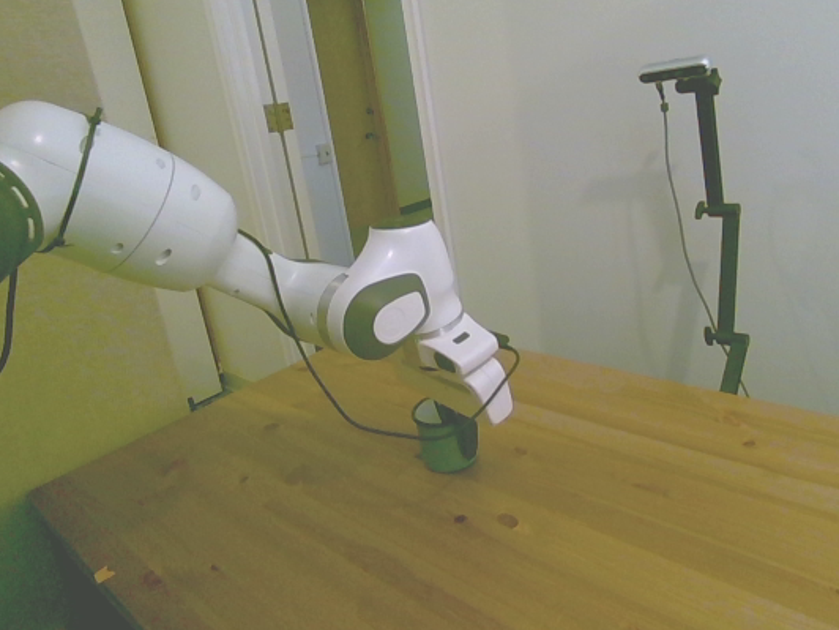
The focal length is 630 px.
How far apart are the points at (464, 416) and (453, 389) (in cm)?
5.6
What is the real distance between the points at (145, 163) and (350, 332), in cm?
25.4
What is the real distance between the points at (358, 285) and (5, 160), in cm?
31.9
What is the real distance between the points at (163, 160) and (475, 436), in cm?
52.6
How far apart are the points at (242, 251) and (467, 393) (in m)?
0.302
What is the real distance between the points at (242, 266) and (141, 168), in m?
0.202
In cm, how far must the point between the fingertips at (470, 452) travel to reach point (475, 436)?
3.2
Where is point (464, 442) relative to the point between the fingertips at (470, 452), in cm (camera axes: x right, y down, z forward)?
-0.8, -2.0, -2.5
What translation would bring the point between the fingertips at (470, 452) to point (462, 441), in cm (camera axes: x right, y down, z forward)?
-1.0, -2.2, -2.3
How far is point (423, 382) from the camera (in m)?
0.817
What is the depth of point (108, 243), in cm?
45.8
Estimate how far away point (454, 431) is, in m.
0.828
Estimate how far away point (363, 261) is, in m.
0.676
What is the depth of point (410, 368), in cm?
82.8
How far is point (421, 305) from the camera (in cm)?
68.1
